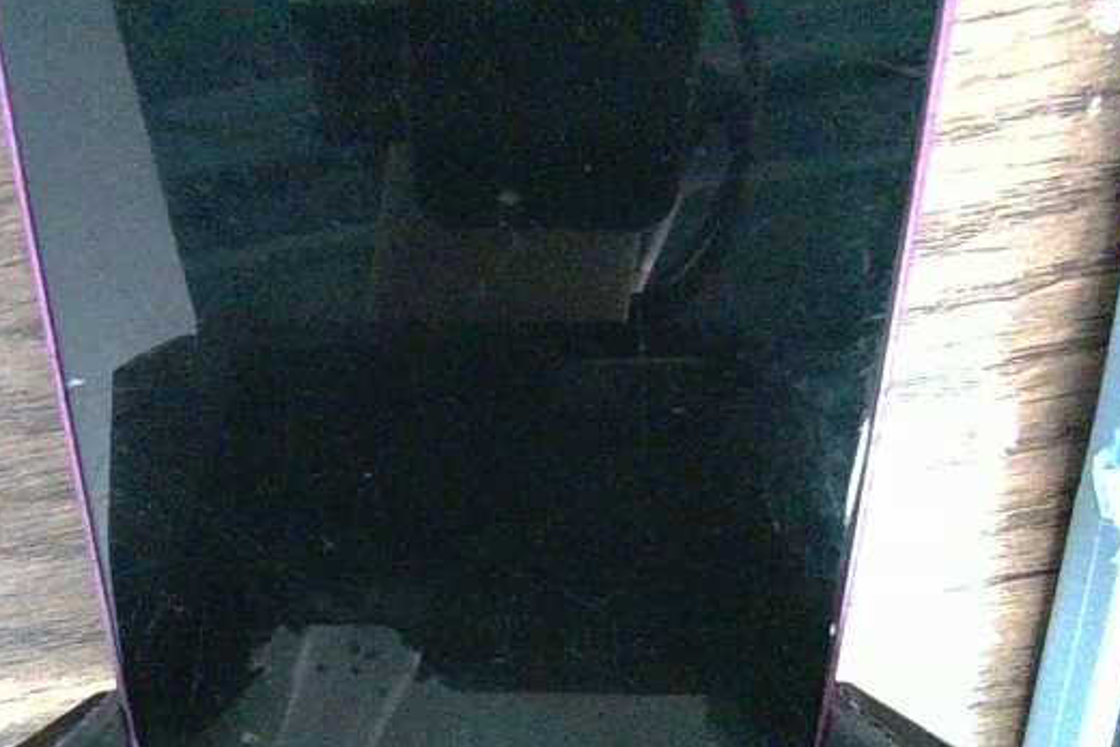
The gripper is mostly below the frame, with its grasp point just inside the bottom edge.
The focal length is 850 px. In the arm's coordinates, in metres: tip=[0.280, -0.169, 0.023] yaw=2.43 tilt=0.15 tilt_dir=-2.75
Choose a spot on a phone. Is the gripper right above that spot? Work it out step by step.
Phone: pixel (468, 237)
Where the gripper would land: (475, 736)
Error right in the picture ≈ -0.001 m
Error up in the picture ≈ 0.056 m
Picture right, in the arm's axes = (cos(yaw), sin(yaw)) = (cos(2.43), sin(2.43)) = (-0.757, 0.653)
Picture up, in the arm's axes = (-sin(yaw), cos(yaw)) = (-0.653, -0.757)
Move = error right × picture right + error up × picture up = -0.001 × (-0.757, 0.653) + 0.056 × (-0.653, -0.757) = (-0.036, -0.043) m
New position = tip + move = (0.280, -0.169) + (-0.036, -0.043) = (0.244, -0.212) m
Distance to move = √((-0.036)² + (-0.043)²) = 0.056 m
Lined up (within 0.02 m)? 0.056 ≥ 0.02, so no
